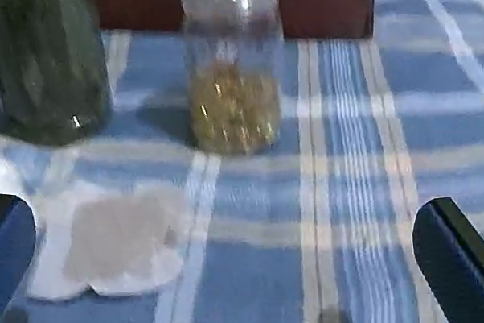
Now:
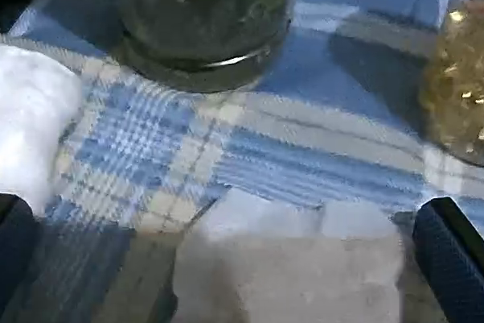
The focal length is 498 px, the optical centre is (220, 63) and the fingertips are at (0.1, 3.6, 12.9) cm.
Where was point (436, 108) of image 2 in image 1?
[198, 129]
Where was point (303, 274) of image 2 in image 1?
[117, 216]
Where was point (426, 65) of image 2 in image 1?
[191, 109]
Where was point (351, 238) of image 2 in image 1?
[145, 196]
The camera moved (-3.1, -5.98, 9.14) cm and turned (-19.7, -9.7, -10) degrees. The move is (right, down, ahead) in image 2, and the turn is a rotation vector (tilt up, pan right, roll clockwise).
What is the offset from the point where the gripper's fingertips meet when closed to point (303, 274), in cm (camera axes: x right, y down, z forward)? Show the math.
Match in image 1: (117, 216)
Lens distortion: noticeable, but triangulation still works here
With the camera's turn undone = (117, 216) rotated by (19.7, 9.7, 10) degrees = (196, 28)
Disparity in y = 28 − 274 = -246 px
Pixels from centre = 28 − 63 = -35 px
Depth = (focal length × move down − pixels from centre × move ahead) ÷ disparity = (498 × (-5.98) − (-35) × 9.14) ÷ (-246) = (-2978.04 − (-319.9)) ÷ (-246) = -2658.14 ÷ (-246) = 10.8 cm
Right of the camera ≈ 1.9 cm
Down from the camera ≈ 4.9 cm
From the fingertips = (right, down, depth) − fingertips = (1.9, 4.9, 10.8) − (0.1, 3.6, 12.9) = (1.8, 1.3, -2.1) cm
Between the fingers? yes
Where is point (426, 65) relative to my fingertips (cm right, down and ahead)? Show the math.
Match in image 1: (191, 109)
Lens distortion: too large to triangulate
Depth by eye ≈ 14.9 cm
Right of the camera ≈ 6.6 cm
Down from the camera ≈ 0.1 cm
From the fingertips = (right, down, depth) − fingertips = (6.6, 0.1, 14.9) − (0.1, 3.6, 12.9) = (6.5, -3.5, 2.0) cm
Between the fingers? no
